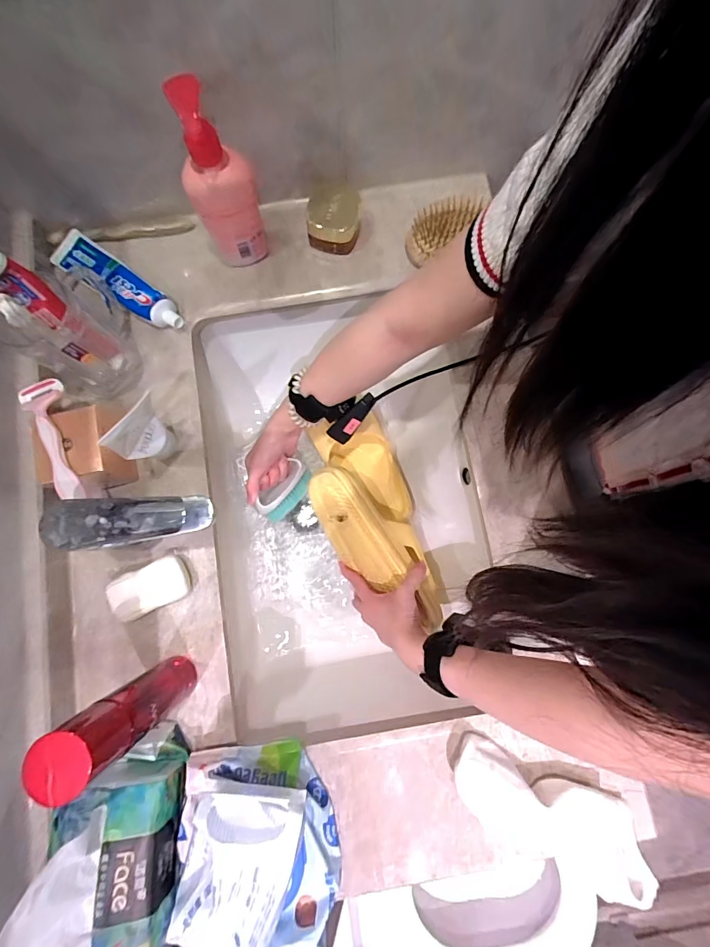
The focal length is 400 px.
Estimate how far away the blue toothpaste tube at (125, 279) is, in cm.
48.6
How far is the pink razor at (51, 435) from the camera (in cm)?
39.8
